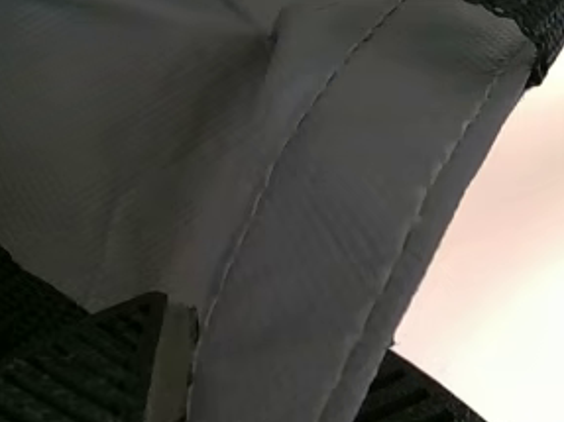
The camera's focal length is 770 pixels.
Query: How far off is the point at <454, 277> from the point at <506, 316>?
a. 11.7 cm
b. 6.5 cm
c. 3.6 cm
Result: c
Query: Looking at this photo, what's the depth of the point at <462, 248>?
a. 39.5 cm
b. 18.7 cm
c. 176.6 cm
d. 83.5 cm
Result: a
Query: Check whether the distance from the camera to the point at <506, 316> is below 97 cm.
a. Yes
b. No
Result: a
